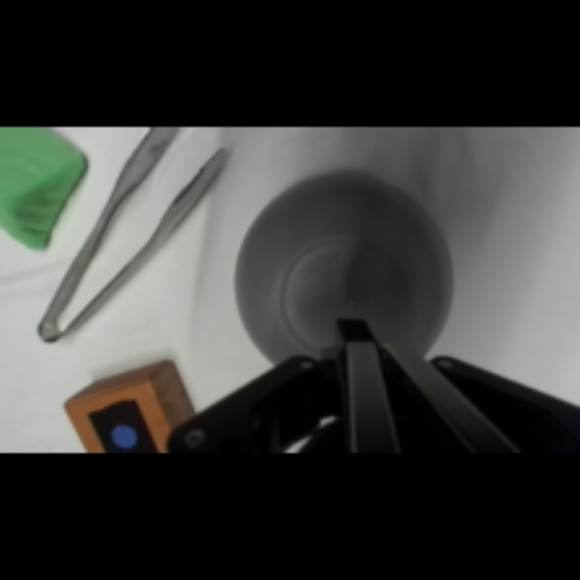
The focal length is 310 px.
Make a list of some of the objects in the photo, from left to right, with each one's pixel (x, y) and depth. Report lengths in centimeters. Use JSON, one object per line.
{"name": "green cloth", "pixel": [40, 172], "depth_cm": 23.8}
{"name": "metal tongs", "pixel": [154, 146], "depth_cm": 24.2}
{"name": "wooden block", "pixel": [156, 392], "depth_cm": 25.8}
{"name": "gray bowl", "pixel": [345, 244], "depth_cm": 20.0}

